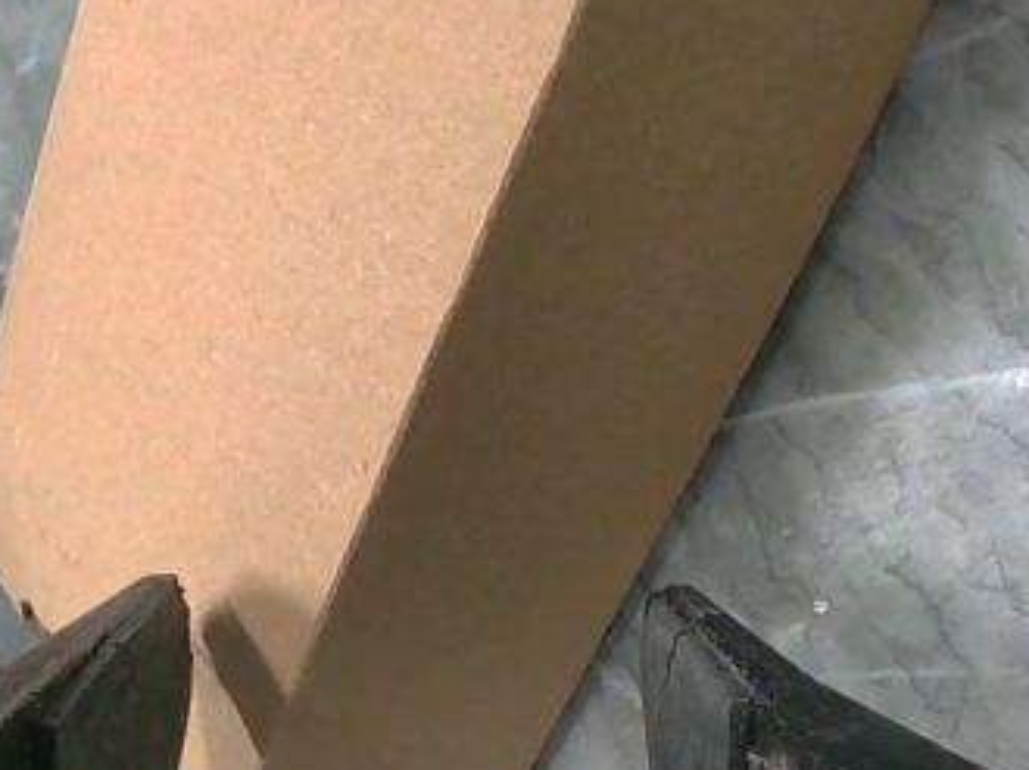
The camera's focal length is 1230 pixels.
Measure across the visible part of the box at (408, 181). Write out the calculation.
Physical size ≈ 10.4 cm
Opposite edges: (78, 12), (749, 357)
Size in pixels = √((749 - 78)² + (357 - 12)²) = 754 px
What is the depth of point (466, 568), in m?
0.146
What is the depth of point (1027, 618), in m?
0.137
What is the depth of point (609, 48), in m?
0.116
